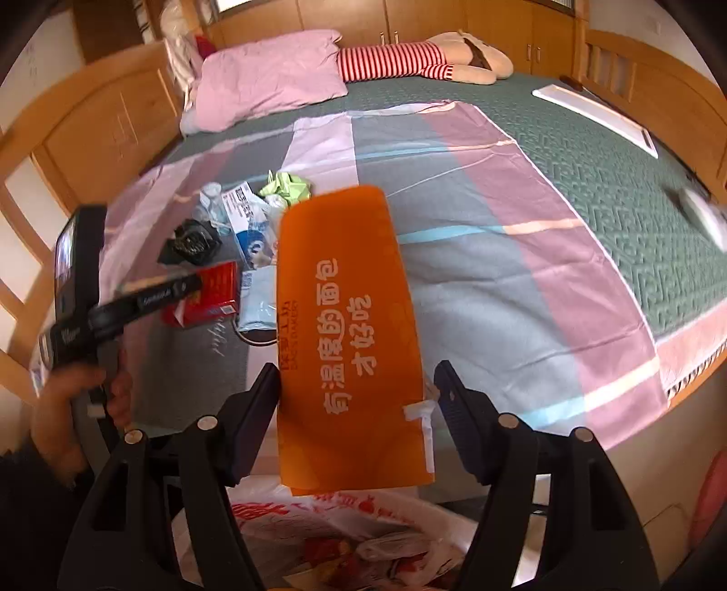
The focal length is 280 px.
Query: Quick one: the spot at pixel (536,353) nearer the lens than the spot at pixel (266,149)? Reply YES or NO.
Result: YES.
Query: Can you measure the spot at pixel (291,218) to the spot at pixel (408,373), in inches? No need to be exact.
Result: Roughly 4 inches.
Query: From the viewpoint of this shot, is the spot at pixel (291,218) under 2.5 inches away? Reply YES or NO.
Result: NO.
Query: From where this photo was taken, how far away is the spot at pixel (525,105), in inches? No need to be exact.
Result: 22 inches or so.
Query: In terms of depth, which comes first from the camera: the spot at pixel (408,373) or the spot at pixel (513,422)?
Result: The spot at pixel (513,422) is nearer the lens.
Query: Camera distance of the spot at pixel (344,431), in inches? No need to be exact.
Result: The depth is 4 inches.
